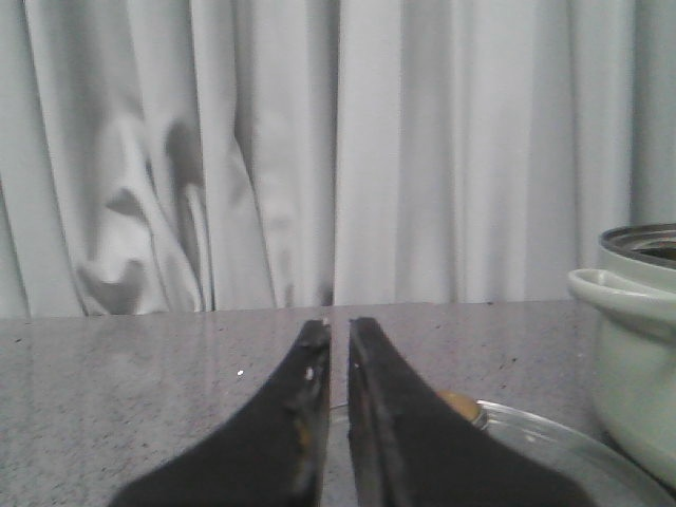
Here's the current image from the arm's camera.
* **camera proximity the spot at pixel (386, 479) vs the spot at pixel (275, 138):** The spot at pixel (386, 479)
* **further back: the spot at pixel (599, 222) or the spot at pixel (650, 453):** The spot at pixel (599, 222)
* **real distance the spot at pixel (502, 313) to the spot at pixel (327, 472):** 15.2 inches
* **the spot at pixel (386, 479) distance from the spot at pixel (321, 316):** 23.4 inches
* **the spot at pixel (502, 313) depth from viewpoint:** 25.4 inches
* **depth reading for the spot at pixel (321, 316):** 25.5 inches
